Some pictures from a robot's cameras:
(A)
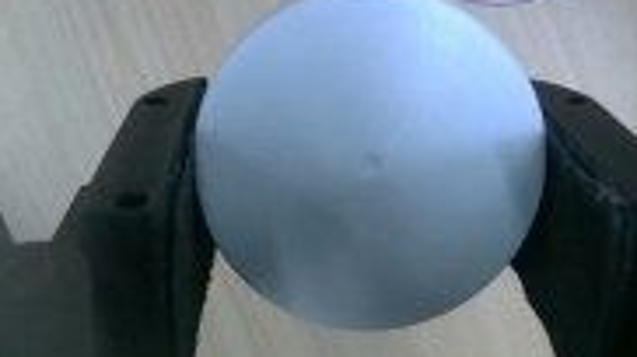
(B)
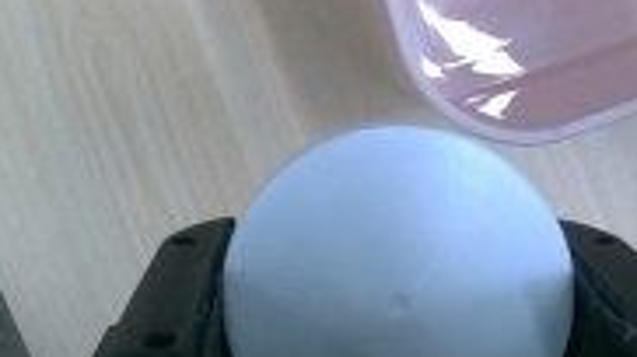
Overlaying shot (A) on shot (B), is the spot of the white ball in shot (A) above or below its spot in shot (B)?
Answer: Above
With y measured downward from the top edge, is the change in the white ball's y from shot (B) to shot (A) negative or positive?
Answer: Negative
